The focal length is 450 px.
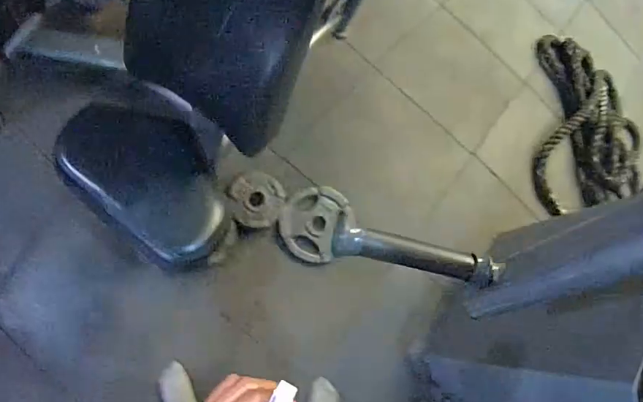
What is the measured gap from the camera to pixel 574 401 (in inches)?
27.55

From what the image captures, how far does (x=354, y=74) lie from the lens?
5.255 ft

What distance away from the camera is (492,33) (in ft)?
5.64

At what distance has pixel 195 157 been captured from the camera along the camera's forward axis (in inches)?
33.93

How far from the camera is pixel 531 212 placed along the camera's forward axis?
1568mm

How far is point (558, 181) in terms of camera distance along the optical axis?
5.416 feet

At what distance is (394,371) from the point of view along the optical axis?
1331 mm

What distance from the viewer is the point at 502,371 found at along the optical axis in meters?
0.99

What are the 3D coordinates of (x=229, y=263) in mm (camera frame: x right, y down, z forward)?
(-269, 173, 1279)

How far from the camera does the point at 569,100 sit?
1693mm
